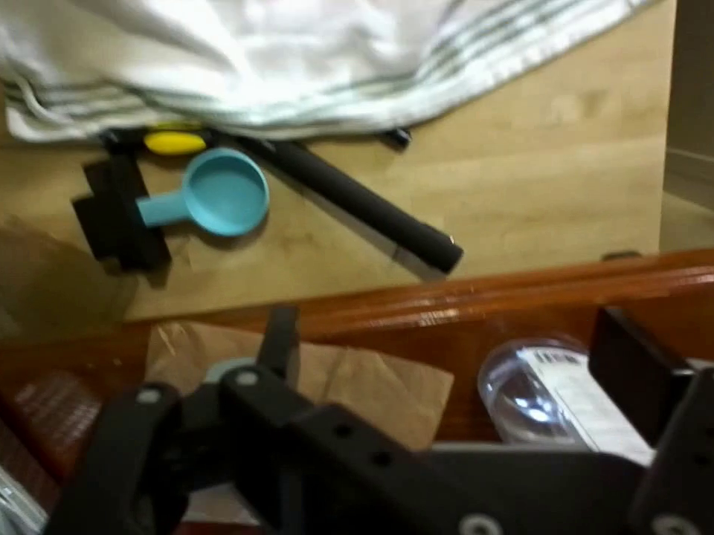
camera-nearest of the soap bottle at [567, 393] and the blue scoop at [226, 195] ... the soap bottle
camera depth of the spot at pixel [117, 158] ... 45.0 cm
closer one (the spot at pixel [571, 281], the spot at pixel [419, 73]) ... the spot at pixel [571, 281]
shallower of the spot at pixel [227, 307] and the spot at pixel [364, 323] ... the spot at pixel [364, 323]
